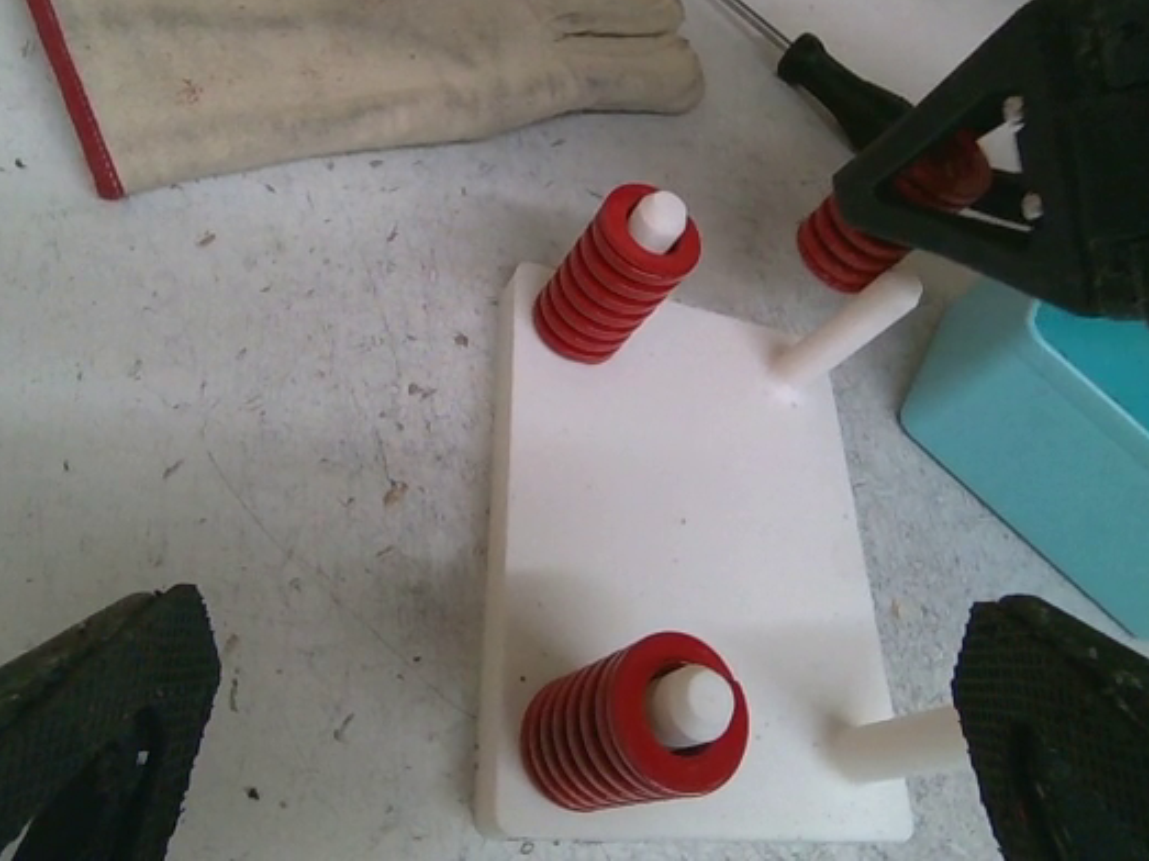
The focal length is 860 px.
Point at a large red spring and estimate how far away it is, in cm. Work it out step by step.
Position in the image: (592, 752)
Endpoints: (601, 661), (665, 798)
Span in the image = √((665 - 601)² + (798 - 661)²) = 151 px
Actual span ≈ 2.8 cm
Depth = focal length × actual span / span in the image = 860 × 2.8 / 151 = 15.9 cm
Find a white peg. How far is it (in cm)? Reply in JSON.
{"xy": [895, 291], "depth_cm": 24.7}
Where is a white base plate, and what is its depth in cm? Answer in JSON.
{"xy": [671, 488], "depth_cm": 25.4}
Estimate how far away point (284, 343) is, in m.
0.24
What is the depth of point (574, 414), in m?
0.26
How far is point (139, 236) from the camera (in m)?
0.24
